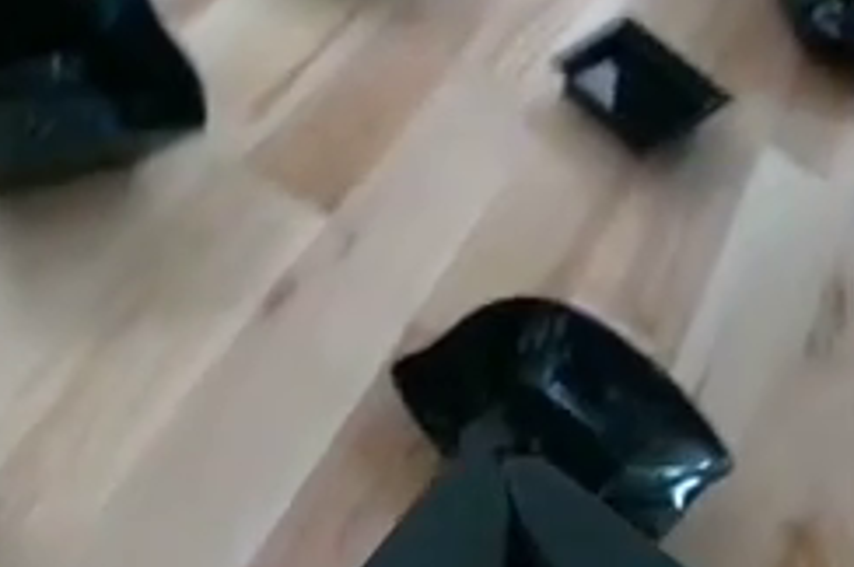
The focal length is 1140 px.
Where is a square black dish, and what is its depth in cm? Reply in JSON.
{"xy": [638, 89], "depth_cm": 47.9}
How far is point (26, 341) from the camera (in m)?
0.33
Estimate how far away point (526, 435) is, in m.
0.35
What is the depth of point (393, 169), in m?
0.42
